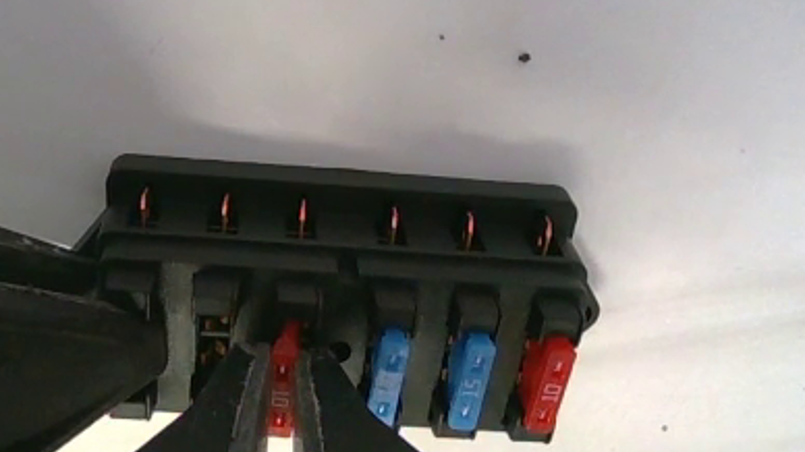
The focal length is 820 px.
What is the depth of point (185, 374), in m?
0.16
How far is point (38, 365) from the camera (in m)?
0.12
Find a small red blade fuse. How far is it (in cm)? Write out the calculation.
Pixel: (287, 347)
Endpoints: (280, 436), (287, 324)
Apparent span = sqrt((287 - 280)**2 + (436 - 324)**2) = 112 px
Real span ~ 2.1 cm
Distance = focal length * real span / apparent span = 820 * 2.1 / 112 = 15.4 cm
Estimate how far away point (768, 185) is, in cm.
16.9
